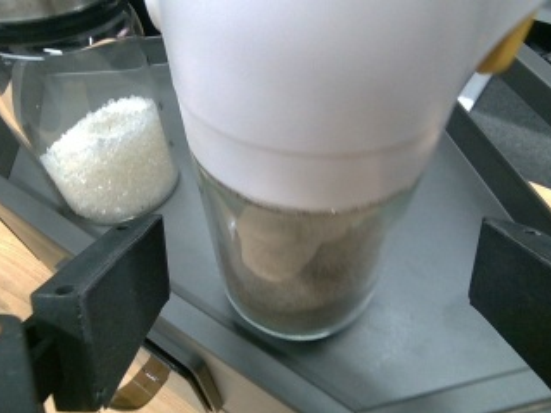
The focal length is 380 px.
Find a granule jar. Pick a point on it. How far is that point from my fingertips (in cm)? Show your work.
Where the fingertips would meet: at (315, 229), depth ~ 11.2 cm
Granule jar: at (54, 54), depth ~ 14.2 cm
Ahead = object depth - fingertip depth = 14.2 - 11.2 = 3.0 cm
Right of the fingertips ~ -9.7 cm
Down from the fingertips ~ -6.5 cm
Total distance = sqrt(ahead**2 + right**2 + down**2) = sqrt(3.0**2 + (-9.7)**2 + (-6.5)**2) = 12.1 cm
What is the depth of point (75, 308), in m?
0.062
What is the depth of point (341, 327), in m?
0.160
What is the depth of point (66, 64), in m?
0.147
